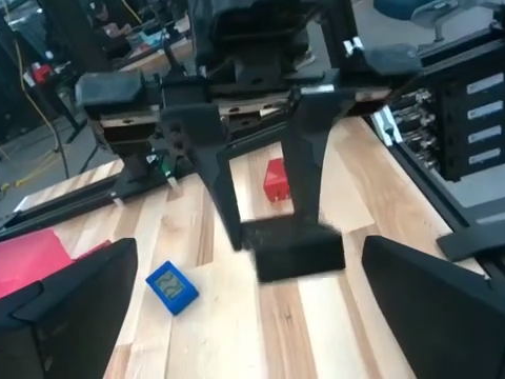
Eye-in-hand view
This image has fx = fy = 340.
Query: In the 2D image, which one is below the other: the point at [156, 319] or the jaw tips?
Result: In the 2D image, the point at [156, 319] is below the jaw tips.
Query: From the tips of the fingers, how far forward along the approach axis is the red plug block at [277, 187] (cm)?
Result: Approximately 30.1 cm.
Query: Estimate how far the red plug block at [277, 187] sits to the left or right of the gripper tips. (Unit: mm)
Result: 54 mm right to line up with the red plug block at [277, 187].
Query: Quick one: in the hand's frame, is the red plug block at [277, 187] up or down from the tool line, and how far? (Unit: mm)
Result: The up/down offset of the red plug block at [277, 187] from the tool axis, in gripper coordinates, is 82 mm down.
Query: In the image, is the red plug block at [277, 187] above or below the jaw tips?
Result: In the image, the red plug block at [277, 187] is above the jaw tips.
